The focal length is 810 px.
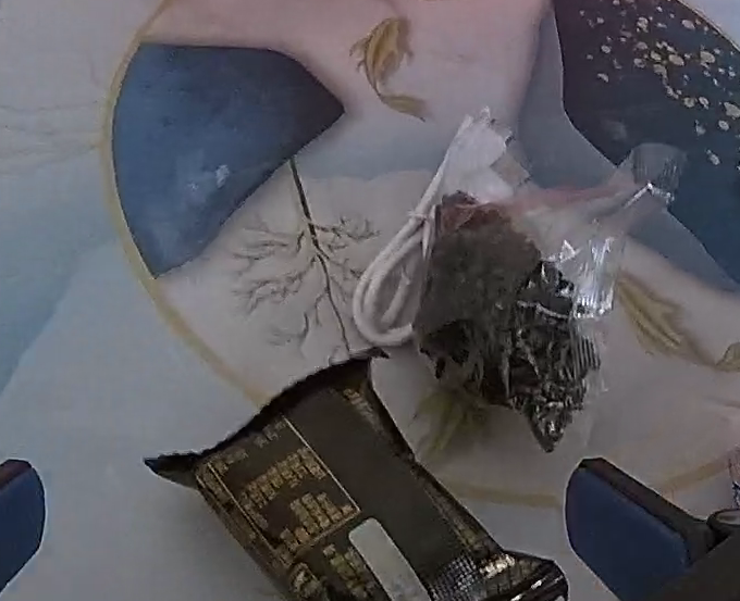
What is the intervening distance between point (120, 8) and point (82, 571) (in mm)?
189

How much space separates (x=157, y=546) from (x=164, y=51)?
158mm

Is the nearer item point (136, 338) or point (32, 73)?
point (136, 338)

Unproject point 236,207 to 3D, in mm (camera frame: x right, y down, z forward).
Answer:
(-36, -25, 219)

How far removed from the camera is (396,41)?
0.265 metres

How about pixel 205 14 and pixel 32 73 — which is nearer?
pixel 32 73

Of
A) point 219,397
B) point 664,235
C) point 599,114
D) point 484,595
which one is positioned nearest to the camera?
point 484,595

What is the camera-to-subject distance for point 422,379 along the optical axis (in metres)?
0.198

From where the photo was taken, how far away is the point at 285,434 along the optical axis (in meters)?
0.153

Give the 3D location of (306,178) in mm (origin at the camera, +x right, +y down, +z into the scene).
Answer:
(-18, -34, 227)

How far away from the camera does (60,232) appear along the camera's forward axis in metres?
0.207

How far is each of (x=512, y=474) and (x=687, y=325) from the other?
72mm

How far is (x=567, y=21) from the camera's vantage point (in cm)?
28.6

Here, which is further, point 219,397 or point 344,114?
point 344,114

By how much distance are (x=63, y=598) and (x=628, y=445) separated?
13.8 centimetres

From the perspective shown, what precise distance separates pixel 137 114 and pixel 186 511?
122mm

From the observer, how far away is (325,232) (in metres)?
0.218

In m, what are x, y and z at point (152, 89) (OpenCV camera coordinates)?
(-0.066, -0.065, 0.239)

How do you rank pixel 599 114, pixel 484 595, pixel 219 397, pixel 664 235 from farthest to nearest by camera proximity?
pixel 599 114 → pixel 664 235 → pixel 219 397 → pixel 484 595

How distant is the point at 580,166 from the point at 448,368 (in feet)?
0.316

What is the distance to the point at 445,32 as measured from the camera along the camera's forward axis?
0.271 metres

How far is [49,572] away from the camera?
6.29 inches

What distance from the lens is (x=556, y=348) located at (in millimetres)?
170
